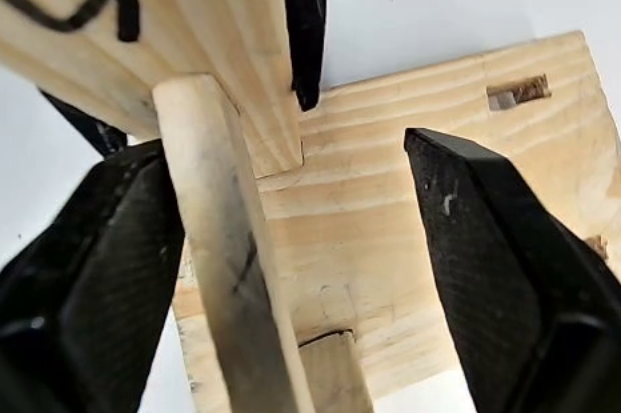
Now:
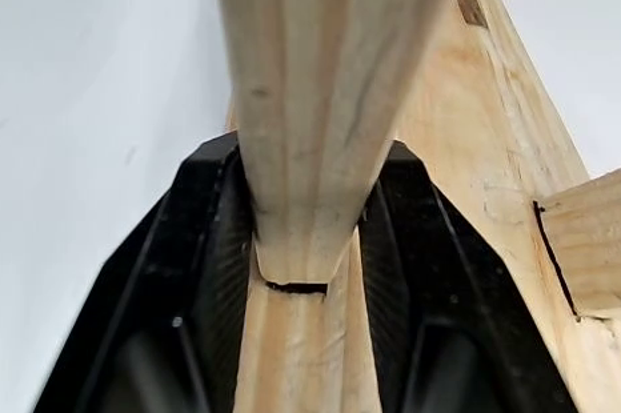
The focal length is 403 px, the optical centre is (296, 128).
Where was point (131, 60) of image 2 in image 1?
[22, 164]
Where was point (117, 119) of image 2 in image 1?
[14, 220]
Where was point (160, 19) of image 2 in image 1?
[45, 116]
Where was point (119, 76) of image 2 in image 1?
[13, 181]
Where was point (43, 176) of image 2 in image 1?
out of view
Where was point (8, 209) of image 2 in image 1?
out of view
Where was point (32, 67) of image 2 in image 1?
out of view
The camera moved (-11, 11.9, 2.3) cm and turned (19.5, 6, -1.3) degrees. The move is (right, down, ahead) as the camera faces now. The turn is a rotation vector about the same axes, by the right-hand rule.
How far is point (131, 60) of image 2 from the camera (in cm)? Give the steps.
Match in image 1: (22, 164)
Lens distortion: small
Without the rotation = (22, 164) rotated by (-19.5, -6, 1.3) degrees = (-79, 315)
Disparity in y = 315 - 60 = 255 px
Pixels from centre = 315 - 128 = 187 px
Depth = (focal length * move down - pixels from centre * move ahead) / disparity = (403 * 11.9 - 187 * 2.3) / 255 = (4795.7 - 430.1) / 255 = 4365.6 / 255 = 17.1 cm
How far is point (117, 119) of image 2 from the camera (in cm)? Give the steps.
Match in image 1: (14, 220)
Lens distortion: small
Without the rotation = (14, 220) rotated by (-19.5, -6, 1.3) degrees = (-113, 392)
Disparity in y = 392 - 119 = 273 px
Pixels from centre = 392 - 128 = 264 px
Depth = (focal length * move down - pixels from centre * move ahead) / disparity = (403 * 11.9 - 264 * 2.3) / 273 = (4795.7 - 607.2) / 273 = 4188.5 / 273 = 15.3 cm
